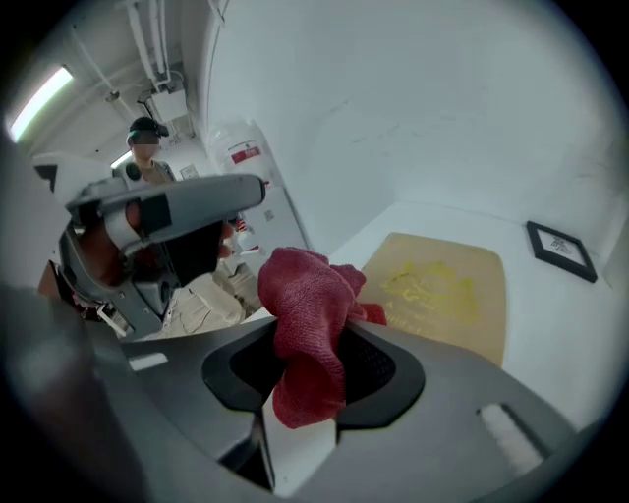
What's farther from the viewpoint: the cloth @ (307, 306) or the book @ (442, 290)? book
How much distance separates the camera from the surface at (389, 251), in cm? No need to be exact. 18
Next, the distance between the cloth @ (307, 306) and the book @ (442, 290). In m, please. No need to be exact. 0.13
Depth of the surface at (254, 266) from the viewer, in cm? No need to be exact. 139
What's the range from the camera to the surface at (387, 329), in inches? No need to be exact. 3
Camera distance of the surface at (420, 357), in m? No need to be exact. 0.05
